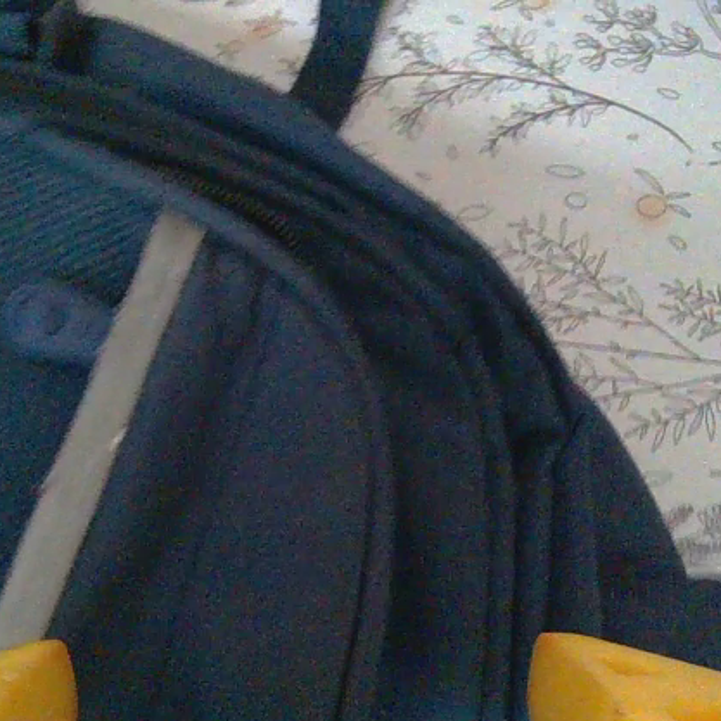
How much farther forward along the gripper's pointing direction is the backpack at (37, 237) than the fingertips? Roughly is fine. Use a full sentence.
The approach-axis offset between the TCP and the backpack at (37, 237) is 6 cm.
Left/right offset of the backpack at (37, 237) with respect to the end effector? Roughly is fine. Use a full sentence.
The off-center distance of the backpack at (37, 237) from the gripper centerline is 5 cm to the left.
